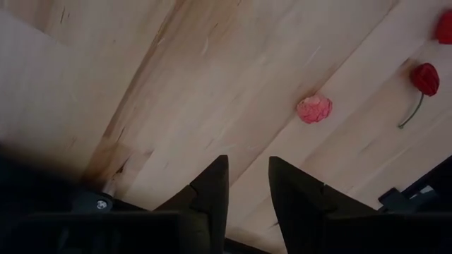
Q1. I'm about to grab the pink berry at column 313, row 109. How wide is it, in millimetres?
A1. 29 millimetres

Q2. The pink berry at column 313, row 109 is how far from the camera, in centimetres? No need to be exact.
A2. 19 centimetres

